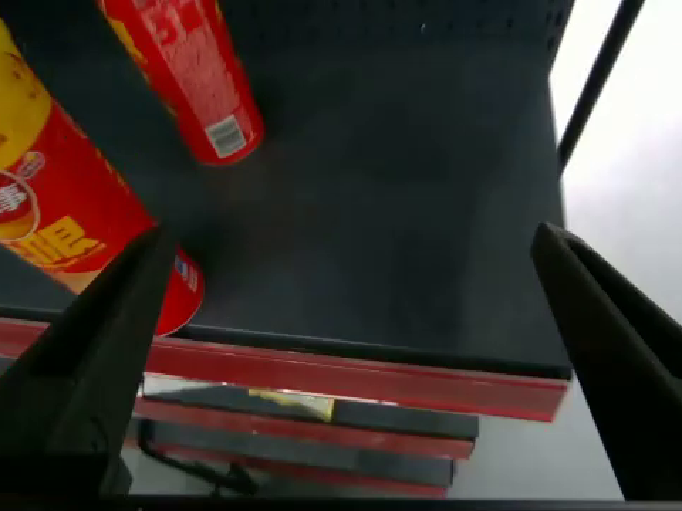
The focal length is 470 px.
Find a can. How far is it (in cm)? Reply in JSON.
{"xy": [172, 30], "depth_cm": 27.5}
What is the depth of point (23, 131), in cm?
16.3
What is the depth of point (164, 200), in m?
0.37
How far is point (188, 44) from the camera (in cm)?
28.6
